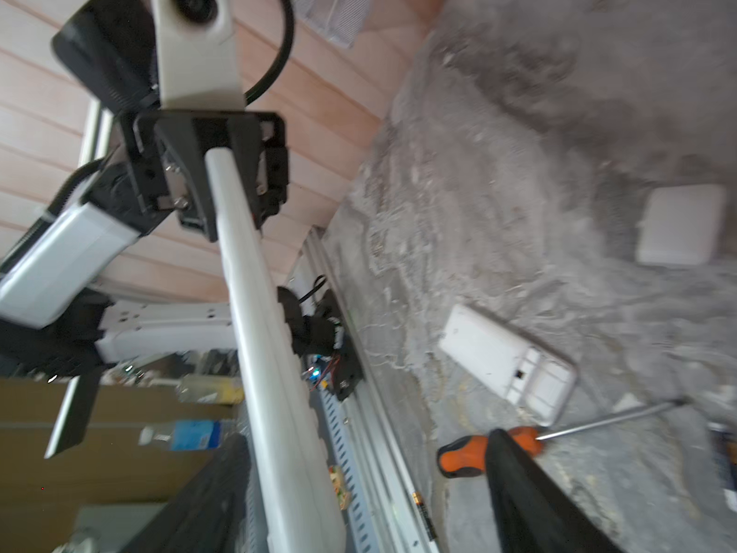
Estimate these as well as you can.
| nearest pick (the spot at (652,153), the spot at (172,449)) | The spot at (652,153) |
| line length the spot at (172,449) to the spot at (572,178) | 0.903m |
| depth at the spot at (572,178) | 0.293m |
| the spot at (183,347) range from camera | 0.421m |
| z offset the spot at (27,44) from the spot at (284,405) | 0.343m |
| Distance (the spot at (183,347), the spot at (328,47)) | 0.546m |
